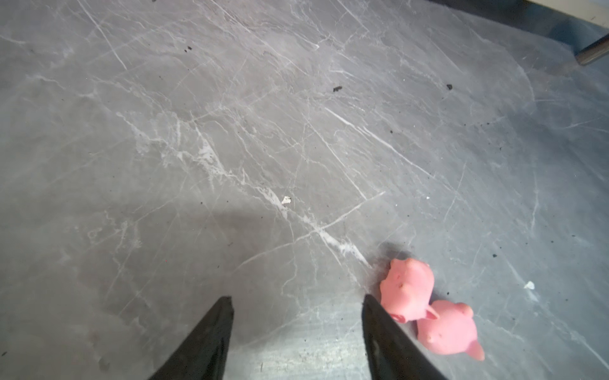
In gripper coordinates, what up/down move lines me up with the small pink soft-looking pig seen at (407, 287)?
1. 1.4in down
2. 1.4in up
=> 1
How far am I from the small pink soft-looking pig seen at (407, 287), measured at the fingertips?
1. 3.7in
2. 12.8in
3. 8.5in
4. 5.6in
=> 1
